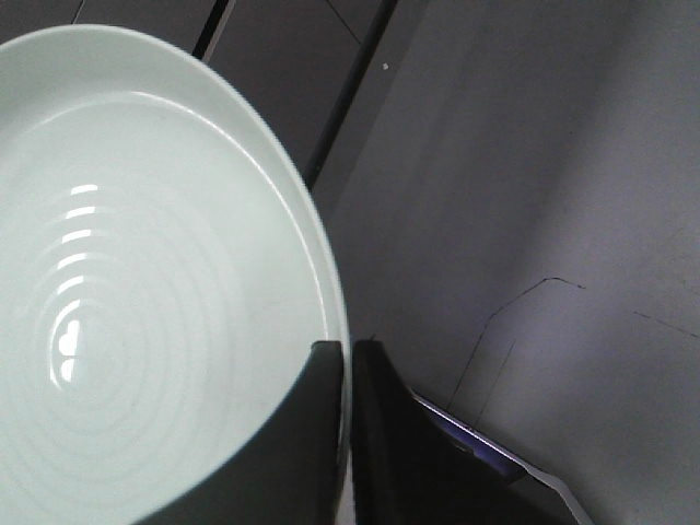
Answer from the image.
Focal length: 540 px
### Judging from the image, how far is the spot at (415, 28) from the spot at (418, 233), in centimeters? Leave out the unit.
54.1

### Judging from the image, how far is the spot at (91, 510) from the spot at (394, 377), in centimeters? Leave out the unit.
12.5

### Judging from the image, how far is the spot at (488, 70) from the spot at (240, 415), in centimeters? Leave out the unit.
121.4

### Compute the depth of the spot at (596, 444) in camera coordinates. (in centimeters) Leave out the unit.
94.7

